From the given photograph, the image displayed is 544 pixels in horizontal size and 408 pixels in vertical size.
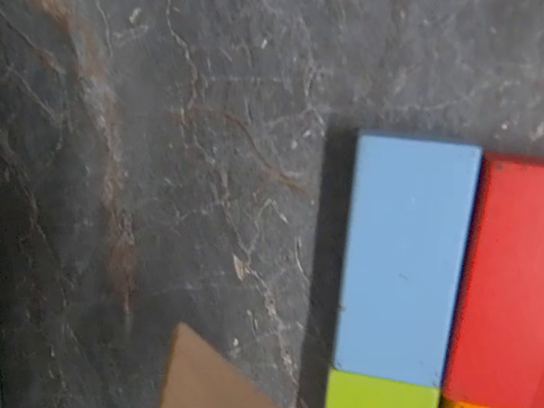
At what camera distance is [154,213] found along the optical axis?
0.158 metres

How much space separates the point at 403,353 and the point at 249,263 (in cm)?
5.0

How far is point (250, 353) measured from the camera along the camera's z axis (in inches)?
6.39

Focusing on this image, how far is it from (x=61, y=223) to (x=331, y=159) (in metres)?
0.089

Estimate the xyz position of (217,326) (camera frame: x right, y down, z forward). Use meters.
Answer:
(-0.018, 0.037, 0.162)

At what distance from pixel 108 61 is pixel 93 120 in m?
0.017

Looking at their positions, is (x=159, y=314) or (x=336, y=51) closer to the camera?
(x=336, y=51)

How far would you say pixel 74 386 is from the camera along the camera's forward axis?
0.582ft

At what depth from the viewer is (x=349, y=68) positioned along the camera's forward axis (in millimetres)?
139

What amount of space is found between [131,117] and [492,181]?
0.100 m

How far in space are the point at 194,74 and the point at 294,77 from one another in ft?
0.093

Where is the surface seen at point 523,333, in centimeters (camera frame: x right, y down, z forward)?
(6.3, 3.1, 13.1)

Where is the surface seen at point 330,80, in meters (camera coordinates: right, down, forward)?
(0.015, -0.031, 0.140)

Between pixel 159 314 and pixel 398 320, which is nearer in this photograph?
pixel 398 320

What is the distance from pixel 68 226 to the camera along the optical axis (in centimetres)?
16.4

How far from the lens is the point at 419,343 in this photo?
5.37 inches

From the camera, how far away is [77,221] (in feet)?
0.535

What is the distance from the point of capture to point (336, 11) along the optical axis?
5.37 inches

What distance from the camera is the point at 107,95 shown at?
15.2 cm

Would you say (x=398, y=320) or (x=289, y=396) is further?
(x=289, y=396)

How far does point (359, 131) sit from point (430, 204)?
0.086 ft
